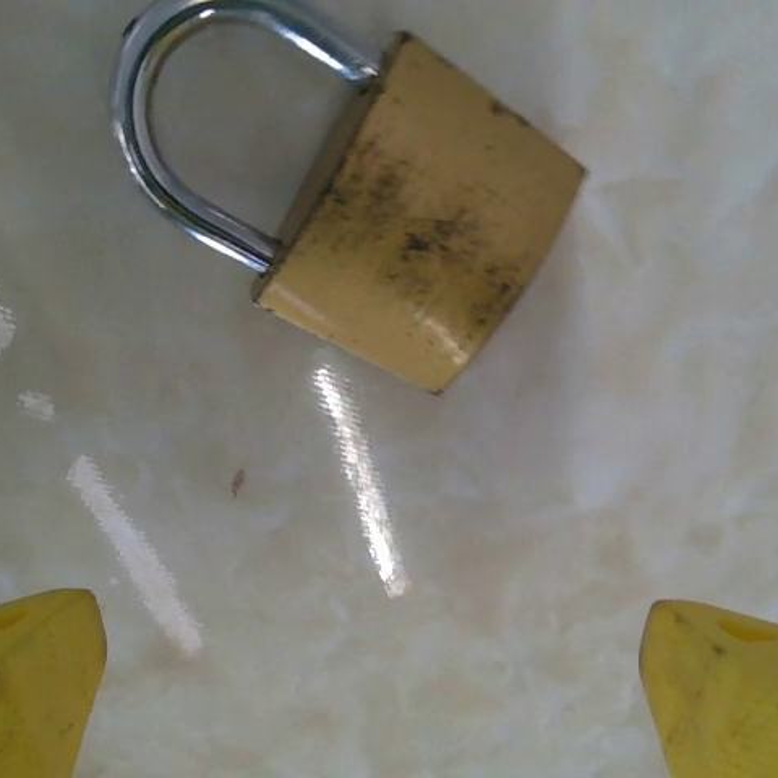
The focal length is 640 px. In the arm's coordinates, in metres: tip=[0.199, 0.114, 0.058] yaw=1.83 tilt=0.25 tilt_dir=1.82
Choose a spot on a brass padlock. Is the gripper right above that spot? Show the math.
Brass padlock: at (431, 206)
Where the gripper would land: (317, 454)
Gap right in the picture ≈ 0.018 m
Gap up in the picture ≈ 0.054 m
Picture right, in the arm's axes = (cos(yaw), sin(yaw)) = (cos(1.83), sin(1.83)) = (-0.256, 0.967)
Picture up, in the arm's axes = (-sin(yaw), cos(yaw)) = (-0.967, -0.256)
Move = gap right × picture right + gap up × picture up = 0.018 × (-0.256, 0.967) + 0.054 × (-0.967, -0.256) = (-0.057, 0.004) m
Target = tip + move = (0.199, 0.114) + (-0.057, 0.004) = (0.142, 0.118) m
Length of the move = √((-0.057)² + 0.004²) = 0.057 m
Lined up (within 0.02 m)? 0.057 ≥ 0.02, so no
